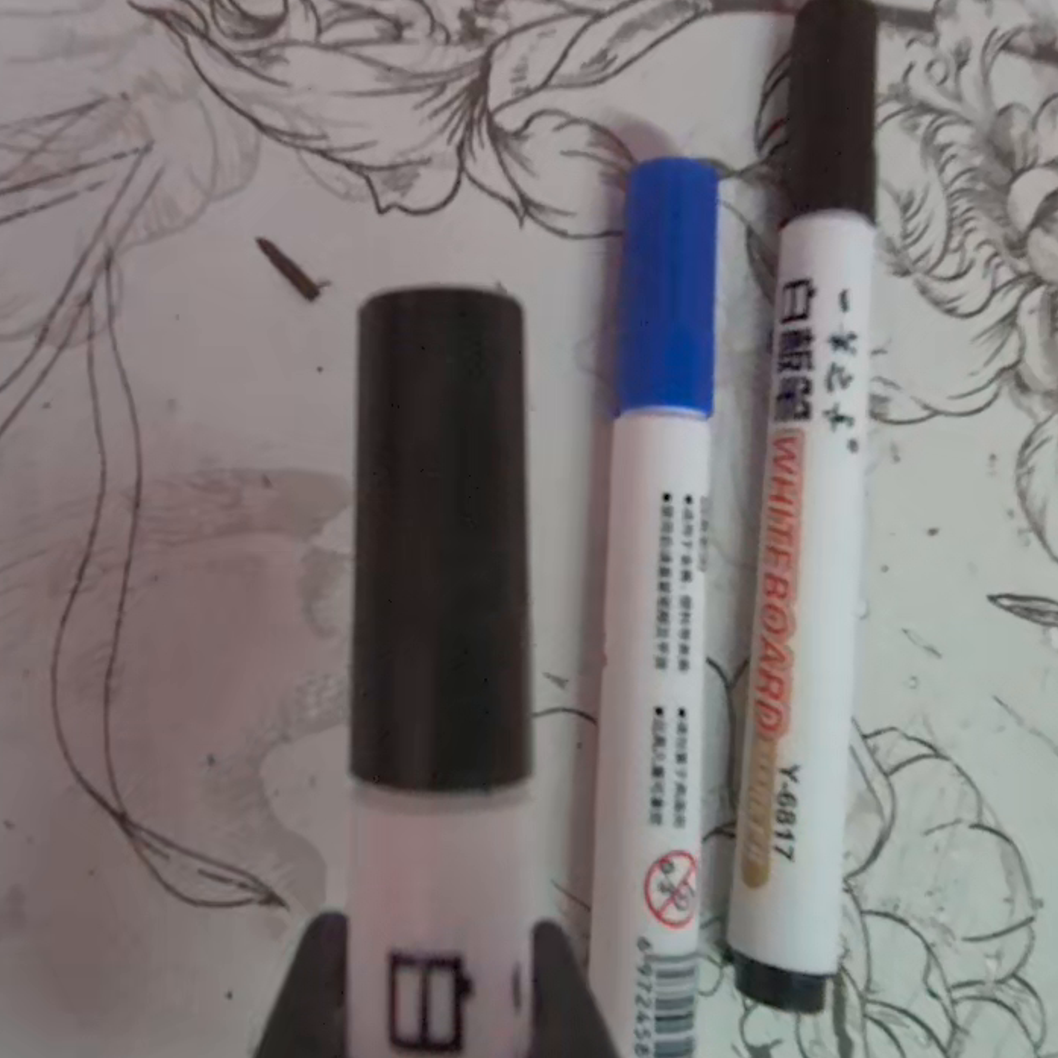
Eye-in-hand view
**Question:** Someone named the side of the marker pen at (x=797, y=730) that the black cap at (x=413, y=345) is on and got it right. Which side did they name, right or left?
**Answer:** Left.

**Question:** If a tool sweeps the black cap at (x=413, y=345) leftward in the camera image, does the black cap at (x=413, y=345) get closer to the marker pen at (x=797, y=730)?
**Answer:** No.

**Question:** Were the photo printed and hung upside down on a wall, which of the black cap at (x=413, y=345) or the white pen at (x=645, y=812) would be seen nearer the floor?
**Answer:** The black cap.

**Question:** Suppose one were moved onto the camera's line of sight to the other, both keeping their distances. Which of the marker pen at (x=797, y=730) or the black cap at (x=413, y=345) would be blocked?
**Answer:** The marker pen.

